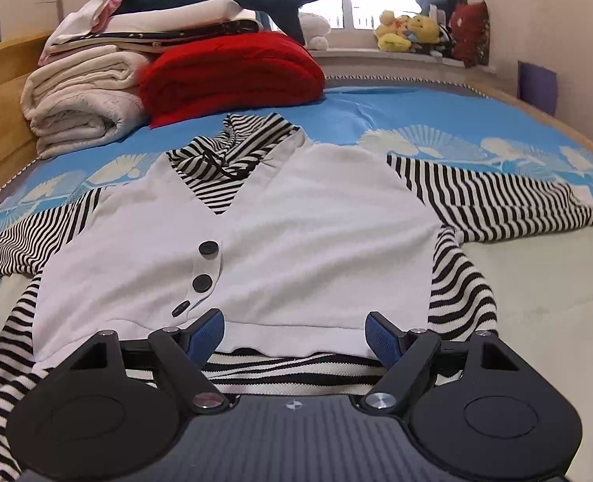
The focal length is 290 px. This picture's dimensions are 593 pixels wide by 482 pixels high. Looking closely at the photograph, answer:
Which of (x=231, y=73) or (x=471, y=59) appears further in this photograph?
(x=471, y=59)

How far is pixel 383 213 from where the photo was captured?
319mm

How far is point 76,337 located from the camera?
0.210 meters

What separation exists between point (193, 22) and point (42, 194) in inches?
27.95

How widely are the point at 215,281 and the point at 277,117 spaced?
32.6cm

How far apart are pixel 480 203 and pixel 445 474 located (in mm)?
389

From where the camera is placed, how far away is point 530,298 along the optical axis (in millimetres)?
224

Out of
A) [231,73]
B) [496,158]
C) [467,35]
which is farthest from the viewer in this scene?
[467,35]

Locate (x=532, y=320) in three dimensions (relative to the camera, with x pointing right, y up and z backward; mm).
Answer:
(221, -72, -202)

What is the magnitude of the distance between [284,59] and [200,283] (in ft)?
2.471

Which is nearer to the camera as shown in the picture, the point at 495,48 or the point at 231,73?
the point at 231,73

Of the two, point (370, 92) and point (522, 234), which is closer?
point (522, 234)

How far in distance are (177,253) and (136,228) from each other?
0.091 metres

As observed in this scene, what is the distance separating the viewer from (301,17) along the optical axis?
110.0 cm

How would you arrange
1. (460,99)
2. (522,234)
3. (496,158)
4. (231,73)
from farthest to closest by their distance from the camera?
(460,99), (231,73), (496,158), (522,234)

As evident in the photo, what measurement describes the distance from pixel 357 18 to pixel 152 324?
2364 mm

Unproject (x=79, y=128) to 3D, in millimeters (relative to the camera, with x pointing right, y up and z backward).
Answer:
(-789, 416, -799)

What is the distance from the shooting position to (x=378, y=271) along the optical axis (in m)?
0.265

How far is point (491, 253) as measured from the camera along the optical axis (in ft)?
0.936

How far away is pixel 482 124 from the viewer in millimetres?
668

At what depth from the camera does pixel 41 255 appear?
32.4 cm

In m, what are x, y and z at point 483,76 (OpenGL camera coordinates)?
(0.993, 0.879, -1.146)

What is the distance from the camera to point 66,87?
72.1 cm
